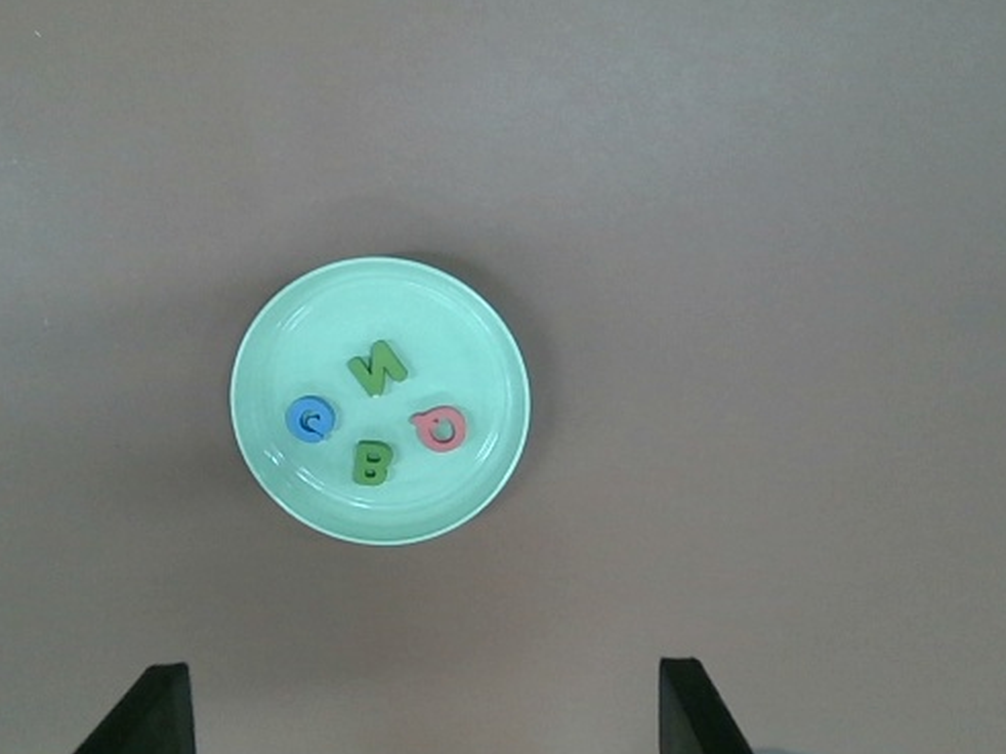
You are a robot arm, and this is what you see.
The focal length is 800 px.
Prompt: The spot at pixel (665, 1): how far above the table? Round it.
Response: It's 0 centimeters up.

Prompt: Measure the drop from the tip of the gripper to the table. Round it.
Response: The tips are 39 centimeters up.

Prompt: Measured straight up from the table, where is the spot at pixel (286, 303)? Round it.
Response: Its height is 2 centimeters.

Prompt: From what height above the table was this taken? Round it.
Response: The camera is at 53 centimeters.

